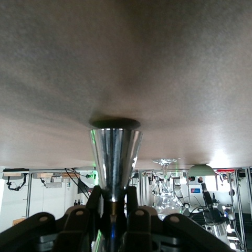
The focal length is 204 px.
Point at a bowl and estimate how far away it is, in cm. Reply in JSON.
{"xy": [201, 171], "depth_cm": 98.7}
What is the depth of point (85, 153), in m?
0.341
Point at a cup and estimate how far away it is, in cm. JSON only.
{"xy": [114, 157], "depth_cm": 13.1}
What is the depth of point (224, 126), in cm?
16.0
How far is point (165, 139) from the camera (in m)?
0.213
